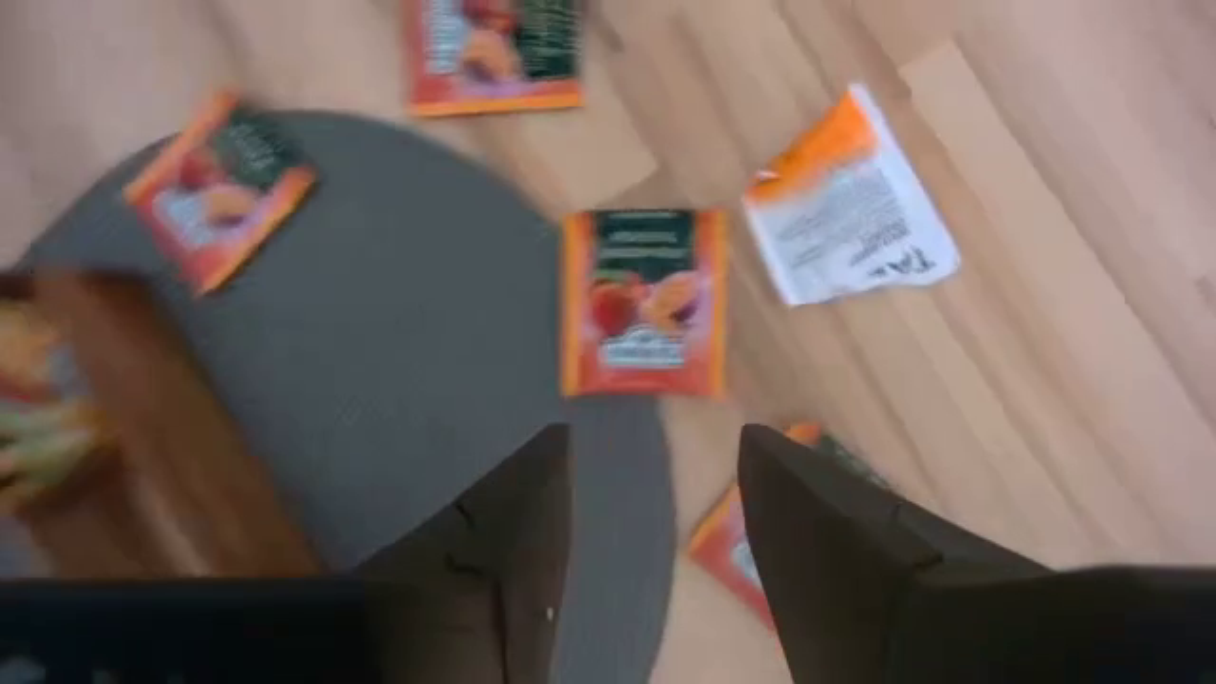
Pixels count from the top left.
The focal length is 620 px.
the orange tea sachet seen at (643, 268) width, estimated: 7 cm
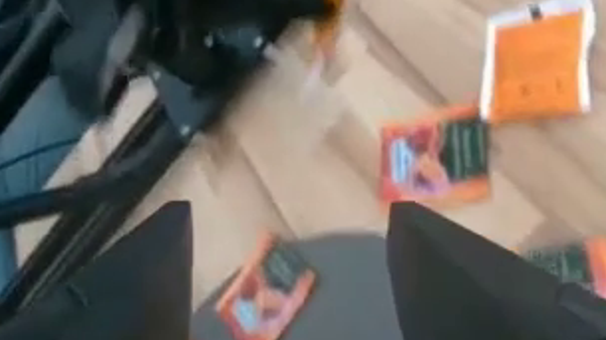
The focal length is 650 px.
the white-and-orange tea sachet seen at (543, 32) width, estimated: 6 cm
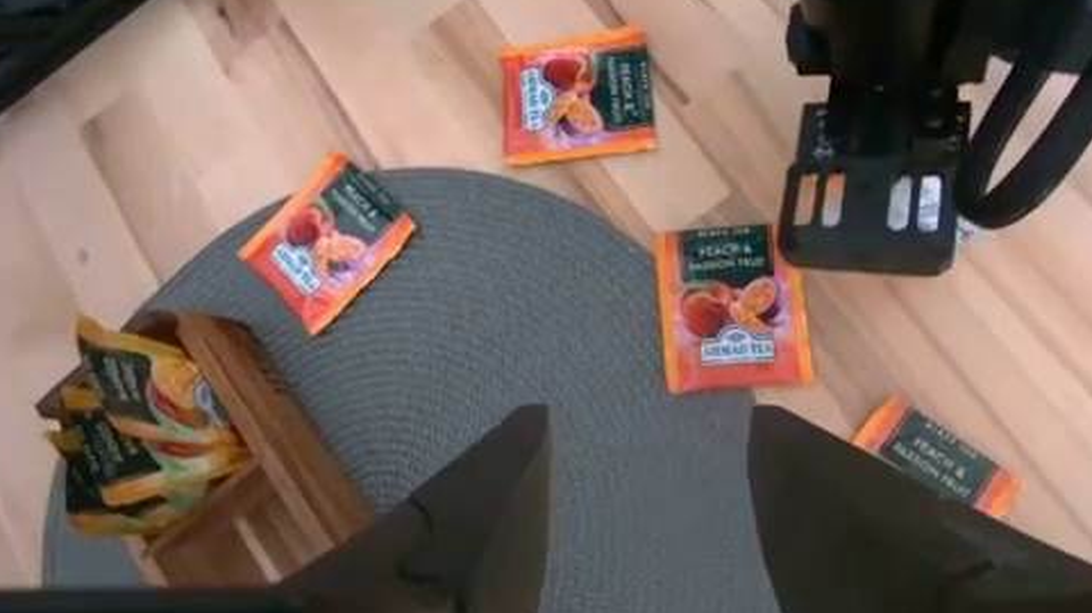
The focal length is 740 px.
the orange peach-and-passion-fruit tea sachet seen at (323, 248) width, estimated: 7 cm
